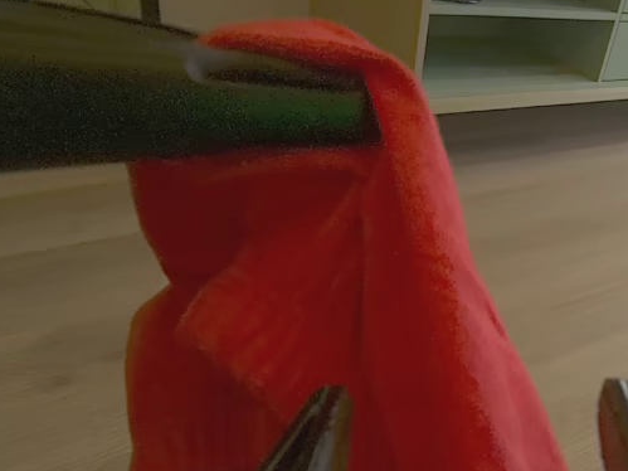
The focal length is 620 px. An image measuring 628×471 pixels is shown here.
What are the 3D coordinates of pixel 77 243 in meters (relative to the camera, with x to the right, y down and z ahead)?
(-0.355, 0.017, 1.078)

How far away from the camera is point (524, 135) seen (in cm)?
160.3

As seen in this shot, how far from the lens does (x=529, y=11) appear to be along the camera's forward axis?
49.60 inches

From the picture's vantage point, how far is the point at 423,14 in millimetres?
1175

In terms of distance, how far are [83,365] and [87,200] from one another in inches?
16.59

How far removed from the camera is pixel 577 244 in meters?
1.14

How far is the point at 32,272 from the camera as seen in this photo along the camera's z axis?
3.304 ft

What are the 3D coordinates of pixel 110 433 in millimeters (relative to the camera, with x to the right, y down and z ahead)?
(-222, 223, 745)

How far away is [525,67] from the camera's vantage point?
1474mm

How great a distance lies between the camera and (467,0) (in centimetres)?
124.1

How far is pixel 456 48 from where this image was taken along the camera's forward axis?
5.034ft

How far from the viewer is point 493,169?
140.6 centimetres

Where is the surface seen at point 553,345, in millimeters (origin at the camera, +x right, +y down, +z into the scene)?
(357, 165, 884)
